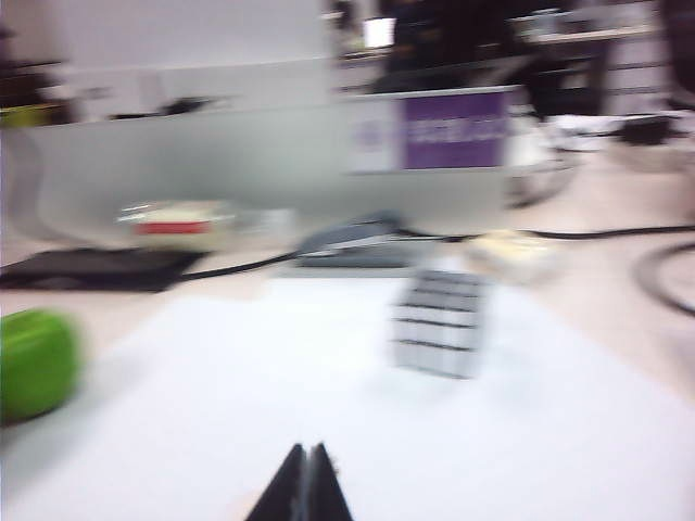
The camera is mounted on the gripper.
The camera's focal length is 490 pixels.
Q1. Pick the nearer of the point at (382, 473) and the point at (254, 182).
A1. The point at (382, 473)

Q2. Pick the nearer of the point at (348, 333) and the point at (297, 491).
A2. The point at (297, 491)

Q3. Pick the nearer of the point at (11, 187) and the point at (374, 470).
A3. The point at (374, 470)

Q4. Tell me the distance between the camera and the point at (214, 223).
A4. About 23.7 inches

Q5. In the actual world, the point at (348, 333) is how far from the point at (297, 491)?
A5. About 13.9 inches

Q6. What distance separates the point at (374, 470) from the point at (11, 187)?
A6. About 27.6 inches

